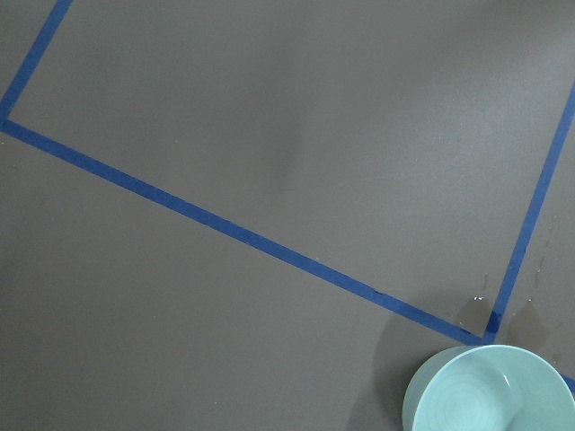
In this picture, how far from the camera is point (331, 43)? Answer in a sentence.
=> I'd estimate 13.0 in.
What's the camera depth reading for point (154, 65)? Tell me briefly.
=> 12.4 in or so.
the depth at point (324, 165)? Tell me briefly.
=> Depth: 12.7 in.
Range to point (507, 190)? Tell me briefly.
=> Close to 13.2 in.
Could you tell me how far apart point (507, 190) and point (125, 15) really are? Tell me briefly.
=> Around 12.9 in.
